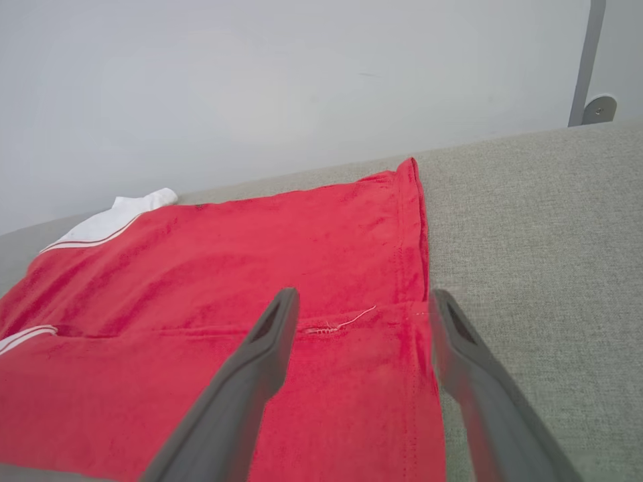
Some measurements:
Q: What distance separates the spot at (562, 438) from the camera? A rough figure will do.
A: 13 centimeters
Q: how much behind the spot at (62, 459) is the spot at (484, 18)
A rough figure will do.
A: 16 centimeters
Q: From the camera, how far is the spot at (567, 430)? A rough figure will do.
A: 14 centimeters
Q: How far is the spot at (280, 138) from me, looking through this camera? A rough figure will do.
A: 52 centimeters
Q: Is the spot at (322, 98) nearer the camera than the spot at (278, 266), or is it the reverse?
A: the spot at (278, 266)
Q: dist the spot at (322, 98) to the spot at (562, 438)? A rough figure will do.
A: 45 centimeters
